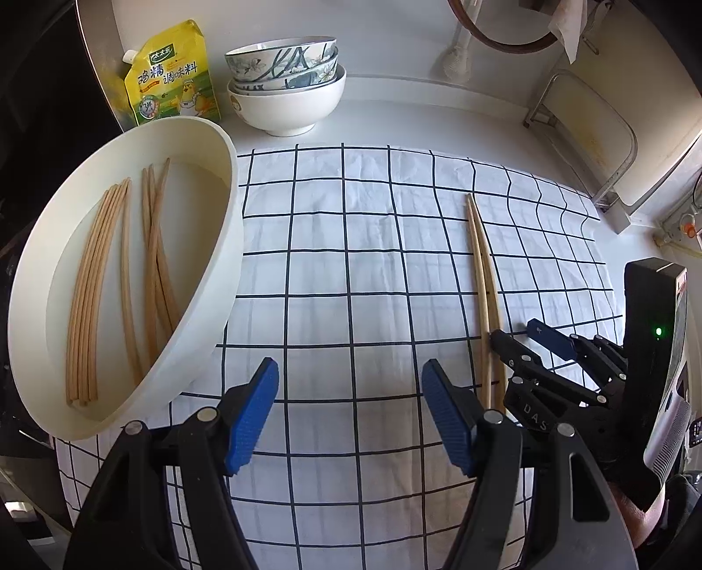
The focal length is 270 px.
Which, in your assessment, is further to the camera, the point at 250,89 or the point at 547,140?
the point at 547,140

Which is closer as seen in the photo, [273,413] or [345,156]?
[273,413]

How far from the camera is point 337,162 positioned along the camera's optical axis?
245 mm

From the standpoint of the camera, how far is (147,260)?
0.18 metres

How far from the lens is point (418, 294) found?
211mm

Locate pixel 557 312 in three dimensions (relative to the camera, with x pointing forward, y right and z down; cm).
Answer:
(21.5, 21.2, 1.9)

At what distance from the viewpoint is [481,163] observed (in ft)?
0.82

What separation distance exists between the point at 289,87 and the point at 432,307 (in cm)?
24.2

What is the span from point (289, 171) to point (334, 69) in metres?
0.13

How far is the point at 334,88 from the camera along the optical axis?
219mm

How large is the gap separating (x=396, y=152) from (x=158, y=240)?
0.788 feet

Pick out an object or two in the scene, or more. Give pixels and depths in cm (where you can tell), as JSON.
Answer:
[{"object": "counter", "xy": [416, 110], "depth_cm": 33.0}, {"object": "yellow seasoning pouch", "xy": [171, 79]}, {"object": "white oval tray", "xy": [227, 280], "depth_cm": 14.3}]

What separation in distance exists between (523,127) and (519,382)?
19.70 inches

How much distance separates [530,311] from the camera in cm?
21.3

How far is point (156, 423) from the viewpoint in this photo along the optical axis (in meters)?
0.15

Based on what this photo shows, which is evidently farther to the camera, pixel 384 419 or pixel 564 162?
pixel 564 162

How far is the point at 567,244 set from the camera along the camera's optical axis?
0.828 feet

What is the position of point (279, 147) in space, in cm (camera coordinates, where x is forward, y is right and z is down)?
(24.5, -7.3, -15.2)
